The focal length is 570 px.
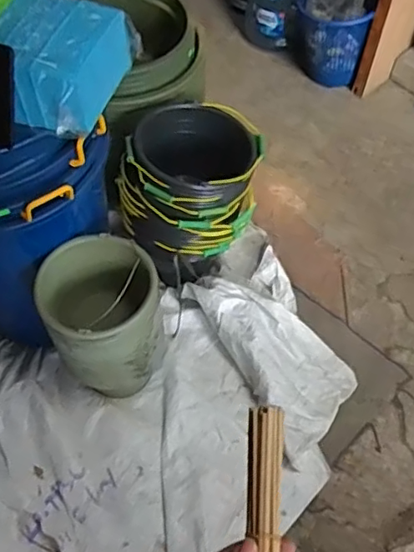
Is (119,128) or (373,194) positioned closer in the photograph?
(119,128)

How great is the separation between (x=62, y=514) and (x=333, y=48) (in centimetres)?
169.3

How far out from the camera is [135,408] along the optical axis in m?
1.393

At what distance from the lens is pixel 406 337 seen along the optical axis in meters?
1.550

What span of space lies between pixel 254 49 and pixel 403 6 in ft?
1.838

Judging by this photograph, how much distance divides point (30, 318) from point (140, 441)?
1.330 feet

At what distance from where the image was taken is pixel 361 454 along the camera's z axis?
1353 mm

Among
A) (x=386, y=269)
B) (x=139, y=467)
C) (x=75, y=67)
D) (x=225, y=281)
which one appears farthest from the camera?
(x=386, y=269)

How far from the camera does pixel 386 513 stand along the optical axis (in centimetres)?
127.8

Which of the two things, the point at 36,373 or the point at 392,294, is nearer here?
the point at 36,373

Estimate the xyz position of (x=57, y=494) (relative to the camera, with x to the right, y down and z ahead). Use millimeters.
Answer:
(-332, 488, 1256)

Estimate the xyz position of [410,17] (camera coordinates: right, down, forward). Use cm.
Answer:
(69.0, -87.1, 198.5)

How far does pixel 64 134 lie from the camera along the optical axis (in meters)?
0.952

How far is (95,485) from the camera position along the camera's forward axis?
4.186ft

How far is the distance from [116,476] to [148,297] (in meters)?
0.450

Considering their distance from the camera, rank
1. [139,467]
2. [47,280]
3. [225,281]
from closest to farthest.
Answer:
[47,280] → [139,467] → [225,281]

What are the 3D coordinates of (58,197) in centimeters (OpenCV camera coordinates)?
(-27.0, -14.2, 106.8)

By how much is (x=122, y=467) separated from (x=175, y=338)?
348 millimetres

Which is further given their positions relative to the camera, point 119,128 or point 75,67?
point 119,128

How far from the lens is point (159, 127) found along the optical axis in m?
1.362

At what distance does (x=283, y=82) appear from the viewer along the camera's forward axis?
2127mm

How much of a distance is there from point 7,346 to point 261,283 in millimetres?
693

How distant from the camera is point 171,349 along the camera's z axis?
1.463 m
